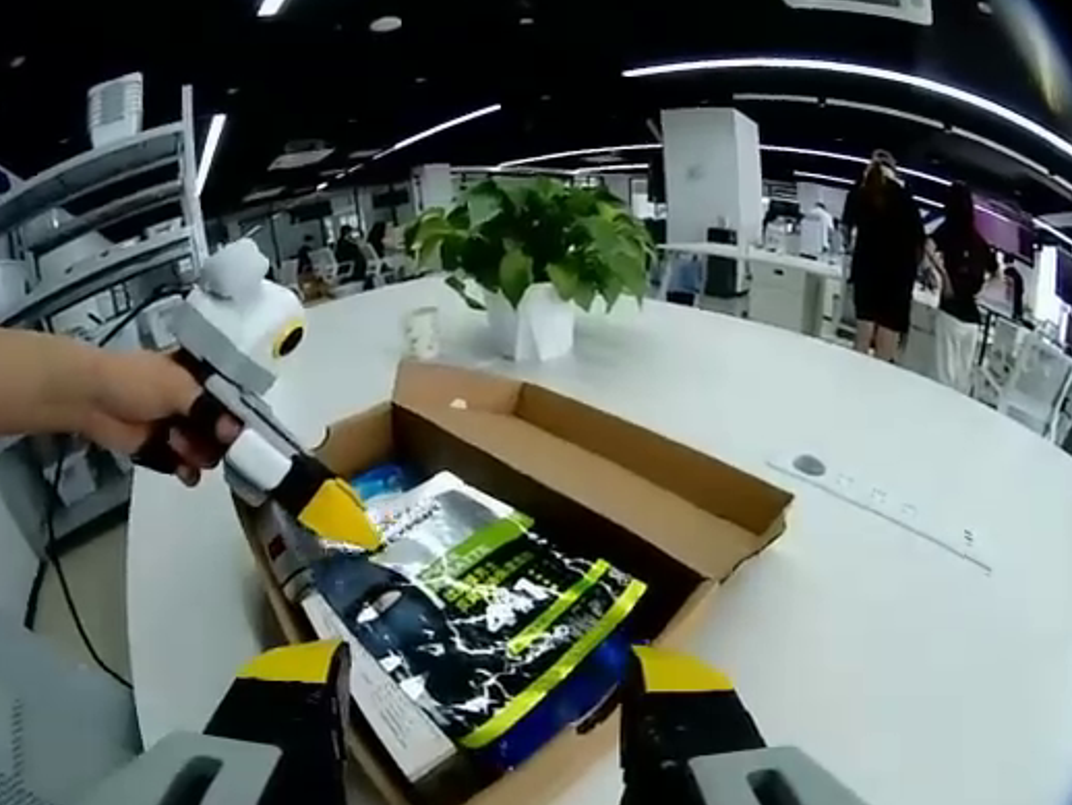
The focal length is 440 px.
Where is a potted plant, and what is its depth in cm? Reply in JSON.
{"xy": [543, 247], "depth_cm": 56.5}
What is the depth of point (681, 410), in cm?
50.0
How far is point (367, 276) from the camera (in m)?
5.25
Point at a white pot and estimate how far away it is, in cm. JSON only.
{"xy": [530, 334], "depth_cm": 66.4}
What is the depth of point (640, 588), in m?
0.20
